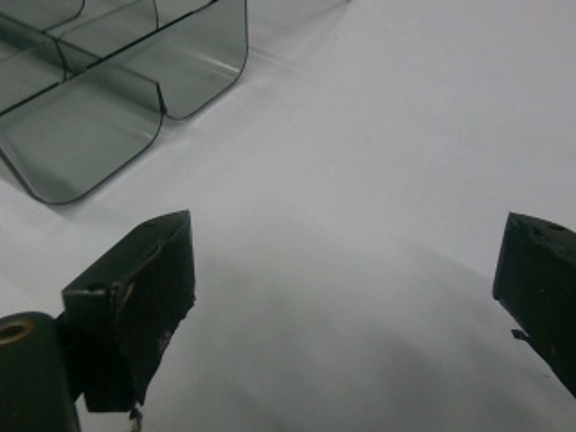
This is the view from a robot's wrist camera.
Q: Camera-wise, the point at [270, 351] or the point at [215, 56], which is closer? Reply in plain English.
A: Pretty sure it's the point at [270, 351].
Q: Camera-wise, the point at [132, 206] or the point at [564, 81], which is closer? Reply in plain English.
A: Pretty sure it's the point at [132, 206].
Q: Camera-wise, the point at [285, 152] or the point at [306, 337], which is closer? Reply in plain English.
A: Pretty sure it's the point at [306, 337].
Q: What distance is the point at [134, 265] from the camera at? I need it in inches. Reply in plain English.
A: It's 2.7 inches away.
